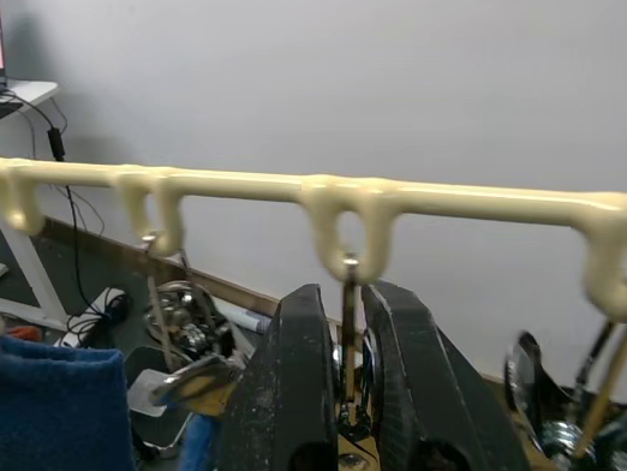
<question>Give the 3D distance separating the spot at pixel (290,340) and the spot at pixel (103,302). Give it in centimetres.</question>
<answer>124.5 centimeters</answer>
<question>Give the depth of the spot at pixel (103,302) relative to the camera. Give it in centimetres.</question>
<answer>118.8 centimeters</answer>
<question>What's the range from the camera to the spot at pixel (472,204), in centimetres?</question>
<answer>8.4 centimeters</answer>
<question>Say the depth of the spot at pixel (1,70). Give it in centimetres.</question>
<answer>99.0 centimeters</answer>
<question>What's the z-distance of the spot at pixel (302,303) from the camera, in centimetres?</question>
<answer>8.6 centimeters</answer>
<question>Is the distance from the camera to the spot at pixel (41,166) greater than the distance to the spot at pixel (383,261)? Write 1 for yes and 0 for no.</question>
<answer>1</answer>
<question>I need the actual distance from the spot at pixel (302,303) to the spot at pixel (472,204), not the on-screen one. Give it in centimetres.</question>
<answer>3.5 centimeters</answer>
